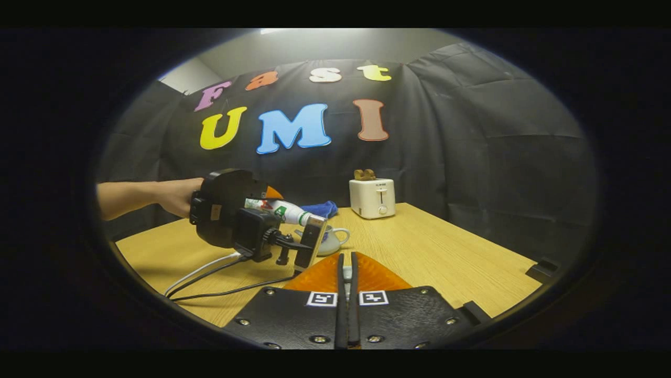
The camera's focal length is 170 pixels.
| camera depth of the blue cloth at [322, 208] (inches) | 25.4 |
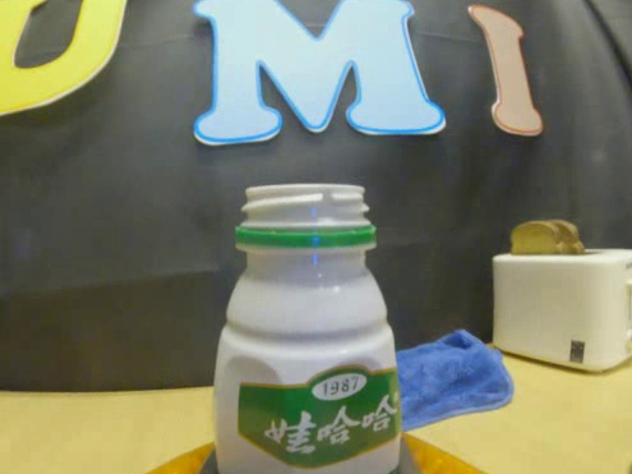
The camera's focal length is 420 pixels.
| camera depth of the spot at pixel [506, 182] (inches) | 25.8 |
